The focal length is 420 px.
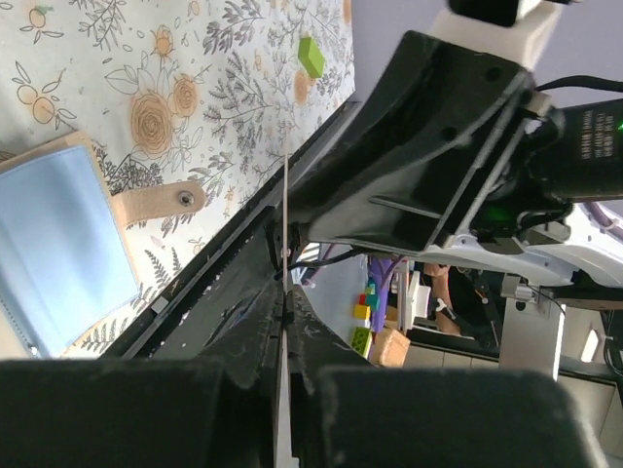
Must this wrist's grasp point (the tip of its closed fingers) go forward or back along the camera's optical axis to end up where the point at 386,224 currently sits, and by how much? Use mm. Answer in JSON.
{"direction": "forward", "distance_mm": 59}

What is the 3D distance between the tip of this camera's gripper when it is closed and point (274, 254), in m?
0.303

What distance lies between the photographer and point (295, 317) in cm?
10.6

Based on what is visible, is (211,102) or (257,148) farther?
(257,148)

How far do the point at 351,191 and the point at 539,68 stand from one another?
588 mm

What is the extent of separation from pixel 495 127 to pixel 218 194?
0.225m

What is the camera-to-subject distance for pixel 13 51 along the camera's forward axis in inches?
7.15

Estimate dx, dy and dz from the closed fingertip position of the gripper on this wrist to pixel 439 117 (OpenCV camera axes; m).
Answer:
(0.068, -0.073, 0.046)

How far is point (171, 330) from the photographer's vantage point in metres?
0.310

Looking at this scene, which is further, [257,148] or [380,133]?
[257,148]

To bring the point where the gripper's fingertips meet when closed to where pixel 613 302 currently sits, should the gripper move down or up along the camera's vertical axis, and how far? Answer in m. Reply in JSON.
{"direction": "down", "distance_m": 0.055}

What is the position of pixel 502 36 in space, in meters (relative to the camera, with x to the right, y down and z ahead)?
(0.091, -0.094, 0.205)

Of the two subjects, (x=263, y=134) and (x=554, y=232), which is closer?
(x=554, y=232)

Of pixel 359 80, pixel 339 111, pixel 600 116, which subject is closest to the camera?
pixel 600 116

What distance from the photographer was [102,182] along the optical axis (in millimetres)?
217

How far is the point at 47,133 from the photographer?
0.658 ft

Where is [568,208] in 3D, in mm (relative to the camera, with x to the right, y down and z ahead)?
(179, -18, 301)

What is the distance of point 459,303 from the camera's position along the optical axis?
155.6cm

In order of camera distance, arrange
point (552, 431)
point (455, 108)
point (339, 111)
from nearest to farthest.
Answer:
point (552, 431) → point (455, 108) → point (339, 111)

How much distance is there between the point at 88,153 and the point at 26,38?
57mm

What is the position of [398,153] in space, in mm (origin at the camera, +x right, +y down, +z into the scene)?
(39, -36, 190)

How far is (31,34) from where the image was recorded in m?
0.188

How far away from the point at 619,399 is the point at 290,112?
512.9cm

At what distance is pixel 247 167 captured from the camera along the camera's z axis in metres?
0.395

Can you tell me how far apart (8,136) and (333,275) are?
54.8 centimetres

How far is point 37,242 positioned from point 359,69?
0.625 m

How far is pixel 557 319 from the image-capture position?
0.999 meters
